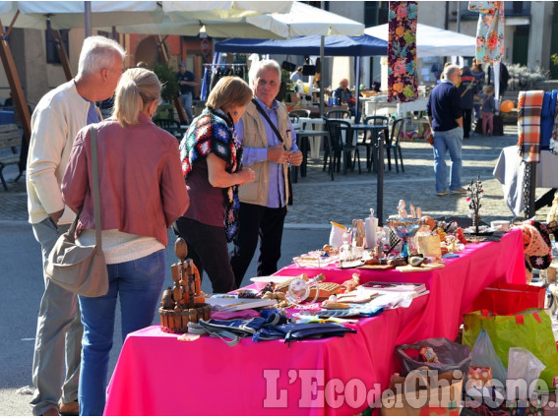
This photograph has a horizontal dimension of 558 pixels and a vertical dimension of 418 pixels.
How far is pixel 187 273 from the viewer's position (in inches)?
153

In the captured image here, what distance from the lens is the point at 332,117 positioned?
20111 millimetres

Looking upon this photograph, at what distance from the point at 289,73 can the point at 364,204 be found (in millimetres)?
13392

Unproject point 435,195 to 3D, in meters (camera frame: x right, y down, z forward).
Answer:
(2.23, -0.20, 13.23)

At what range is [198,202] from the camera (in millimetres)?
5148

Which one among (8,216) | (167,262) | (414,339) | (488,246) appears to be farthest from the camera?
(8,216)

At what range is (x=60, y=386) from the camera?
4710 mm

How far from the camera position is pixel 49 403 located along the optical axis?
4706mm

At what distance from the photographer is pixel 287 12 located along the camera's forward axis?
13360 millimetres

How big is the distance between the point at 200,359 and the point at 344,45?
15.7 metres

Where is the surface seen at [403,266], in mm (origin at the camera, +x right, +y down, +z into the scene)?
(666, 307, 4981)

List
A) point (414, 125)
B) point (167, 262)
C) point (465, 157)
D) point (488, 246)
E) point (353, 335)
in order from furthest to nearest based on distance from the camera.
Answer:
point (414, 125)
point (465, 157)
point (167, 262)
point (488, 246)
point (353, 335)

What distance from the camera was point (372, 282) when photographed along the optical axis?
4836 mm

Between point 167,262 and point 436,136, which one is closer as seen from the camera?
point 167,262

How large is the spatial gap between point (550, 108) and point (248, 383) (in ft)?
18.5

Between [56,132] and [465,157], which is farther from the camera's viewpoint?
[465,157]

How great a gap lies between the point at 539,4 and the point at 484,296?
36.4m

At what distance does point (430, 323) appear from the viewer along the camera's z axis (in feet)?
15.5

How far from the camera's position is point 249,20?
49.6ft

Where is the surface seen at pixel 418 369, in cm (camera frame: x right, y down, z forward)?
(63, 73, 419)

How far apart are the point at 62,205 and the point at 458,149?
941 centimetres

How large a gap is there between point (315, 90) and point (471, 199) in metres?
19.2
